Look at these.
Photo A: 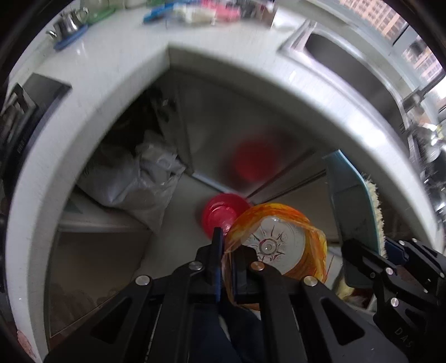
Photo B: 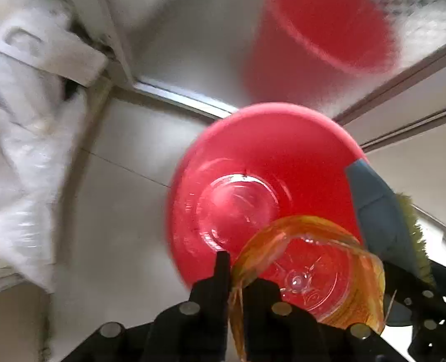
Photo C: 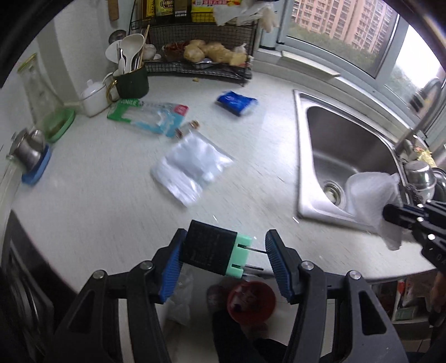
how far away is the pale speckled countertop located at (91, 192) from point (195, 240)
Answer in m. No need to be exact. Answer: 0.24 metres
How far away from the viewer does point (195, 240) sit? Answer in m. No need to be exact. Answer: 0.10 metres
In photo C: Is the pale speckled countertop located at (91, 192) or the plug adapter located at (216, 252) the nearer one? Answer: the plug adapter
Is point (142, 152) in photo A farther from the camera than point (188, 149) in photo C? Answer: yes
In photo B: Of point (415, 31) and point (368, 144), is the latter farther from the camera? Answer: yes
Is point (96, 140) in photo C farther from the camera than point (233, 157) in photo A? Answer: no
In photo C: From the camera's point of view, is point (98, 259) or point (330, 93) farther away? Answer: point (330, 93)
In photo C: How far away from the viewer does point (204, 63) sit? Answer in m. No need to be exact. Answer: 0.35 metres
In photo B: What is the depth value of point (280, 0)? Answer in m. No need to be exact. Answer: 0.15 metres
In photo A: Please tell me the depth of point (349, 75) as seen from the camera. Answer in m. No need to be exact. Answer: 0.38 metres
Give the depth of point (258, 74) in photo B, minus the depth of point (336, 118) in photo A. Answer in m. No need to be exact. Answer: 0.08 metres
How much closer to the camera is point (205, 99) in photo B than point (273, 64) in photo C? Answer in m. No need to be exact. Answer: 0.06 metres
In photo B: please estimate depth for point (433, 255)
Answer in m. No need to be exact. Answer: 0.43 metres
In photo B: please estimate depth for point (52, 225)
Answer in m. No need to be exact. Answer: 0.27 metres
